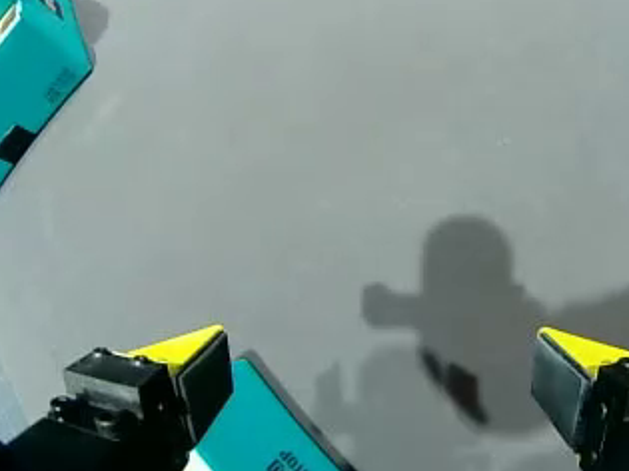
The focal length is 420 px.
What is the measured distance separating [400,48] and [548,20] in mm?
152

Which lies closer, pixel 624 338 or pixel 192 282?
pixel 624 338

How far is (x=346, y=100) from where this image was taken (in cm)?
36.8

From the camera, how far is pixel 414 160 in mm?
345

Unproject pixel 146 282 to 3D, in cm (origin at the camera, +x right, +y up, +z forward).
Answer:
(-16.9, -4.9, 40.0)

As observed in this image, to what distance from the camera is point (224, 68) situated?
1.336ft

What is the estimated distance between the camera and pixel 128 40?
455mm

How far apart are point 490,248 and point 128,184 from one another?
36.0 centimetres

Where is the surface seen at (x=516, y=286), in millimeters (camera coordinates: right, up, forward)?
(159, -44, 310)

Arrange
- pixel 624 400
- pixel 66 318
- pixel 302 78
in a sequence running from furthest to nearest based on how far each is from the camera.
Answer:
pixel 66 318 > pixel 302 78 > pixel 624 400

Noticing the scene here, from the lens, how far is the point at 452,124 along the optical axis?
1.113ft

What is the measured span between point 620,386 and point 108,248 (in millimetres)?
453

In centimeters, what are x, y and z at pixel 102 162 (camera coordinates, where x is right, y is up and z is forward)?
(-24.5, 7.3, 43.5)

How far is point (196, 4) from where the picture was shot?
1.421 feet

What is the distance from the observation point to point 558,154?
31.1 centimetres

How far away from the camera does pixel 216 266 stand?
14.99 inches

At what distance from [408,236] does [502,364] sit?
0.132 m

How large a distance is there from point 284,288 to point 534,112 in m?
0.266

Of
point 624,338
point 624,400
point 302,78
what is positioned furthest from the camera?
point 302,78

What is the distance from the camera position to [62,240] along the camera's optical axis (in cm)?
44.0

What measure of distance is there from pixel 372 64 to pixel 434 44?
62 millimetres

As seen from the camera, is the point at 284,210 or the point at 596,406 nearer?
the point at 596,406

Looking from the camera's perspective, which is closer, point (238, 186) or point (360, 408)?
point (360, 408)
